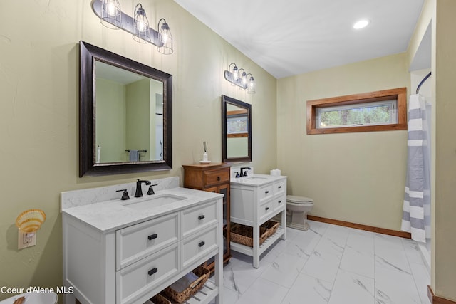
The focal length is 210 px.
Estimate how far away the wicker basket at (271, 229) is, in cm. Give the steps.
Opposite edges: (260, 227), (278, 227)
Real size ≈ 23.9 cm
Size in pixels = 278 − 260 = 18 px
Depth = focal length × real size ÷ size in pixels = 210 × 23.9 ÷ 18 = 278.8 cm
